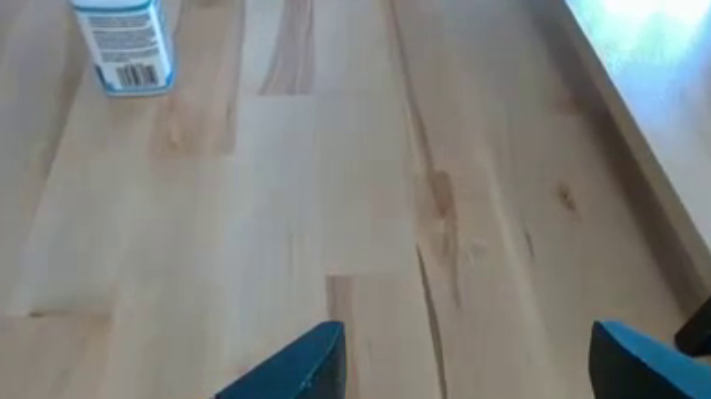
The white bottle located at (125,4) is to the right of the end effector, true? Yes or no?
No

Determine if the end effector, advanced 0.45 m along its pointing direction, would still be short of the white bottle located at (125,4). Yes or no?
No

